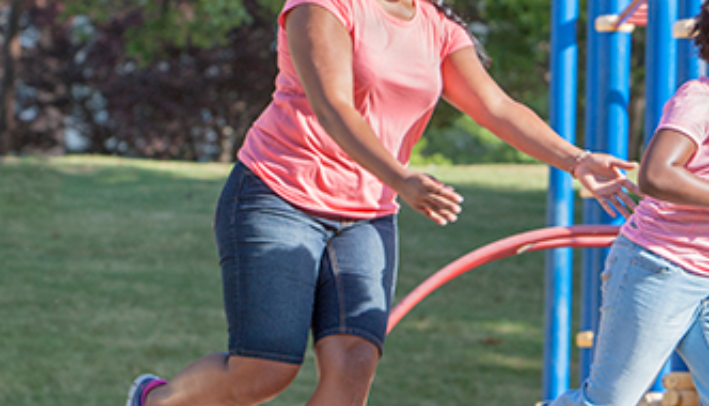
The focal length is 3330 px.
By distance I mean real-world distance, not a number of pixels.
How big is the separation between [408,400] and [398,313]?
13979 millimetres

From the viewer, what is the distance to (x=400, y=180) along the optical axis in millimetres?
7426

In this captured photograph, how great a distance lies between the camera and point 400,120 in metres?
8.24

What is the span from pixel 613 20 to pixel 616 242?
4208 millimetres

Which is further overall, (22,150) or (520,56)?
(22,150)

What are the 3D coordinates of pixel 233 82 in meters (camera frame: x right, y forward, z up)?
(-1.99, 55.07, 1.99)

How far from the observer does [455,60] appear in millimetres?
8606

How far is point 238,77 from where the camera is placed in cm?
5494

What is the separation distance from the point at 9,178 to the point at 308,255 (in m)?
31.2

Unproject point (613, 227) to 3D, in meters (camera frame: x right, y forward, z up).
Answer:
(0.77, 9.84, -0.07)

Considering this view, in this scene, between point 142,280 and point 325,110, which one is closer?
point 325,110

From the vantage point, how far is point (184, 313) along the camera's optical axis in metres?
28.1

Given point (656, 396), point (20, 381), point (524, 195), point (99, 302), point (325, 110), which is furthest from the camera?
point (524, 195)

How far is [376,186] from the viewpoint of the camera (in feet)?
27.4

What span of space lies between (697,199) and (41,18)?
158 ft

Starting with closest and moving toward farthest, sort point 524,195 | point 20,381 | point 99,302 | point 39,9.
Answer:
point 20,381, point 99,302, point 524,195, point 39,9

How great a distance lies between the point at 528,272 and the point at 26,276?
4.90 metres

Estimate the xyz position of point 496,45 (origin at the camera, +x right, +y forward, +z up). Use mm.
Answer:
(1910, 44749, 2111)

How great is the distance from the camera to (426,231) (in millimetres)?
35023

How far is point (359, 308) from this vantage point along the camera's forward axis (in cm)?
817

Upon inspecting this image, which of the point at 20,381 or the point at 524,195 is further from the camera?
the point at 524,195

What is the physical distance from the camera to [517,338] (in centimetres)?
2741

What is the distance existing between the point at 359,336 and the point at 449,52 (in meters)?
0.87
